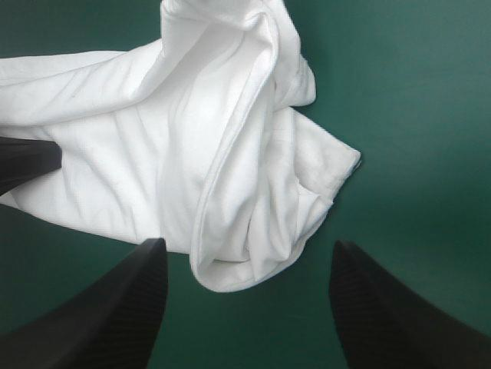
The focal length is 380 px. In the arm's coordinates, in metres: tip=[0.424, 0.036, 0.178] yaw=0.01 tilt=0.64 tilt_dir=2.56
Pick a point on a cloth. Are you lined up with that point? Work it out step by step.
Cloth: at (188, 149)
Where the gripper would land if lowered vertically: (342, 224)
Error right in the picture ≈ -0.080 m
Error up in the picture ≈ 0.039 m
Picture right, in the arm's axes = (cos(yaw), sin(yaw)) = (cos(0.01), sin(0.01)) = (1.000, 0.010)
Picture up, in the arm's axes = (-sin(yaw), cos(yaw)) = (-0.010, 1.000)
Move = error right × picture right + error up × picture up = -0.080 × (1.000, 0.010) + 0.039 × (-0.010, 1.000) = (-0.080, 0.038) m
Target = tip + move = (0.424, 0.036) + (-0.080, 0.038) = (0.344, 0.074) m
Distance to move = √((-0.080)² + 0.038²) = 0.089 m
Lined up (within 0.02 m)? 0.089 ≥ 0.02, so no
